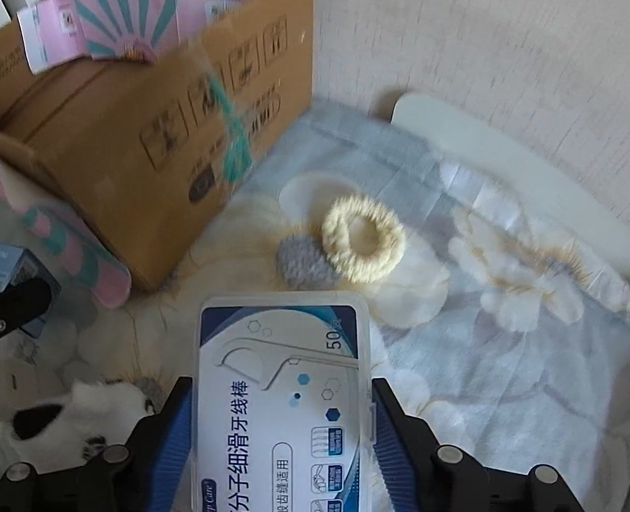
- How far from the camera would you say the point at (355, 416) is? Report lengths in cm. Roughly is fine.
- 10 cm
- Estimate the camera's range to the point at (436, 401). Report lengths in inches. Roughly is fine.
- 6 in
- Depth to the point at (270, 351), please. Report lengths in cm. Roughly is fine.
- 10 cm
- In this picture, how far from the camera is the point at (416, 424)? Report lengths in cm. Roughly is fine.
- 8 cm
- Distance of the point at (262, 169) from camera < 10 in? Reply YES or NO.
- YES
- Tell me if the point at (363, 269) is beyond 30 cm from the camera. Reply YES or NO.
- NO
